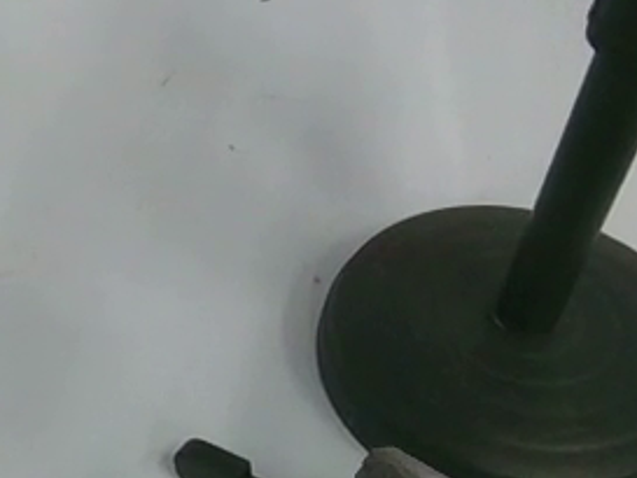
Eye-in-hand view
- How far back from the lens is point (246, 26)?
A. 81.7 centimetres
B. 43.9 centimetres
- B. 43.9 centimetres
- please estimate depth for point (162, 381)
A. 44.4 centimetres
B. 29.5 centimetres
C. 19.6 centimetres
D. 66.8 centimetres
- B. 29.5 centimetres
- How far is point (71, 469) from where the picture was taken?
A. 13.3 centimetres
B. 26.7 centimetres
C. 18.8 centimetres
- B. 26.7 centimetres
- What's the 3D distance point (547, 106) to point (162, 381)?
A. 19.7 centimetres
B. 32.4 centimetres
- A. 19.7 centimetres
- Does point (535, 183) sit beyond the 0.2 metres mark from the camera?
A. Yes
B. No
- A. Yes
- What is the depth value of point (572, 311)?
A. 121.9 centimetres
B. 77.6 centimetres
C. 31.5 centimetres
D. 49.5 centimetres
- C. 31.5 centimetres
